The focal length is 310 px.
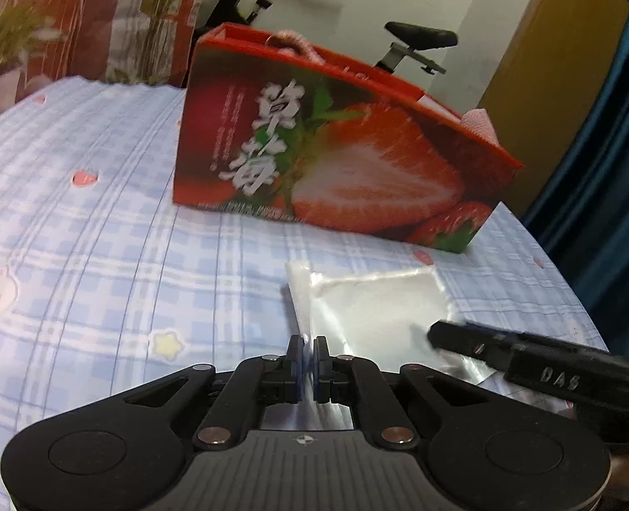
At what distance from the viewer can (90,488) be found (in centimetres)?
3.3

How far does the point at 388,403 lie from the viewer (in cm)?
7.2

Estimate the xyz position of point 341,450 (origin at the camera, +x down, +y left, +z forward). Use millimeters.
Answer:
(39, -6, 54)

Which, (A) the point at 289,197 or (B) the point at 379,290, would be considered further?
(A) the point at 289,197

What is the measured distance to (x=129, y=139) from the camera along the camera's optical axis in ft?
0.880

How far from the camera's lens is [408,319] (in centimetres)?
19.9

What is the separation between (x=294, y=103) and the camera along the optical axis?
0.600ft

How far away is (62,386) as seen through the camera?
0.101m

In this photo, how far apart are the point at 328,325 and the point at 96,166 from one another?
0.793 ft

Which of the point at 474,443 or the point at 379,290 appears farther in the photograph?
the point at 379,290

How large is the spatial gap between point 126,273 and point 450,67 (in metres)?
1.296

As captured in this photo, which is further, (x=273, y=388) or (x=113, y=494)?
(x=273, y=388)

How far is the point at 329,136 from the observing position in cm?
20.4

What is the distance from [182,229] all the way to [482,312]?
266 mm

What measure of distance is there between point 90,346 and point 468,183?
30.6 cm

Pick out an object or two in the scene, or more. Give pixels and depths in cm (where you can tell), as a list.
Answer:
- clear plastic pouch [379,304]
- checked bedsheet [104,246]: 16.9 cm

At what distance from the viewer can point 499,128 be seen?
66.6 cm

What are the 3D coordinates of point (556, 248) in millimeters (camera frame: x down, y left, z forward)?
(-30, -715, 718)
